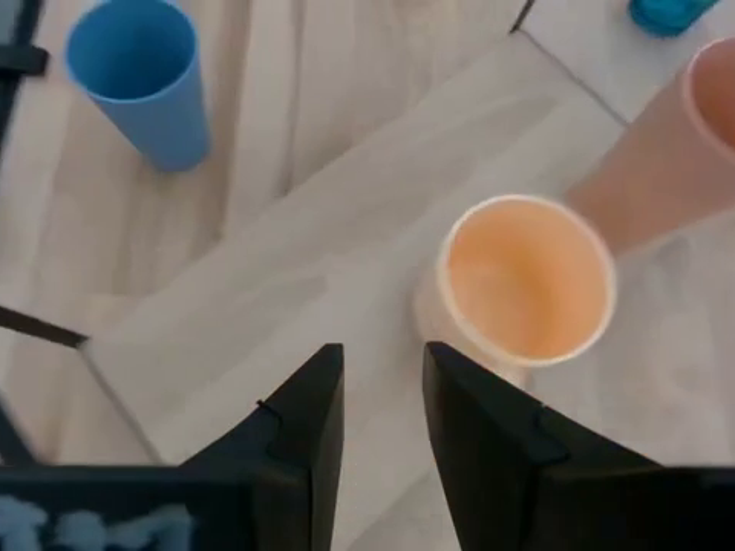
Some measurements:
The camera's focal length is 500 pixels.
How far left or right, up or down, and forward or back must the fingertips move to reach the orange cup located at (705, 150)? 15.9cm right, then 3.1cm up, then 13.6cm forward
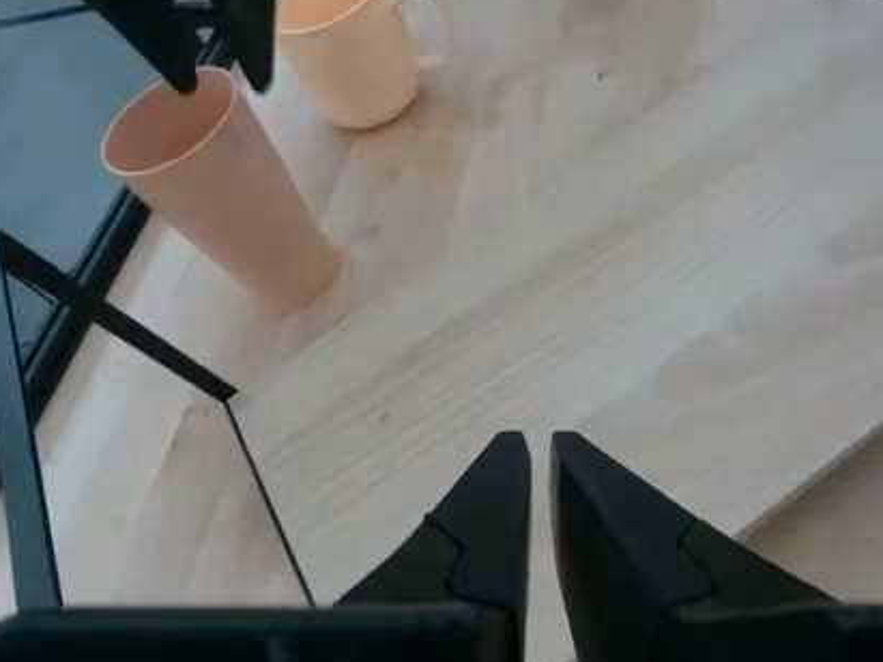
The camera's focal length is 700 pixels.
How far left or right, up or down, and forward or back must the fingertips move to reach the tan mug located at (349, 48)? 9.3cm left, then 8.3cm up, then 38.5cm forward
